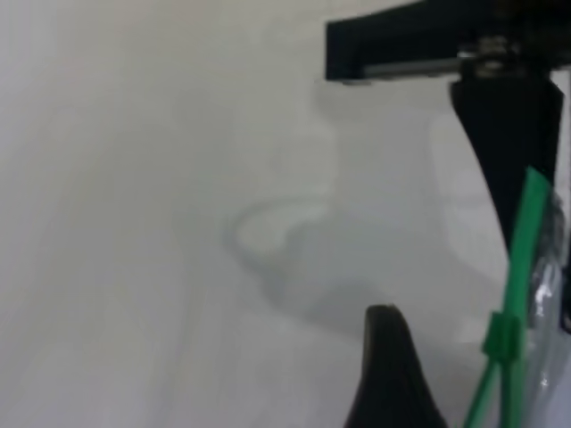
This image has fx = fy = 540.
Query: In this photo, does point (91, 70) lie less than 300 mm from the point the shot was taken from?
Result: no
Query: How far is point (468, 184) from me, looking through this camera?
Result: 347 mm
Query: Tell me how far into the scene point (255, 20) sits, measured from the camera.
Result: 412 mm
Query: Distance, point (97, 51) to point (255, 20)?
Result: 117 mm
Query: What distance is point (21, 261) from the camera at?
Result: 317 mm
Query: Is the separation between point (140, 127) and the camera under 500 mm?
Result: yes
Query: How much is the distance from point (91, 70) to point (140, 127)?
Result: 64 mm
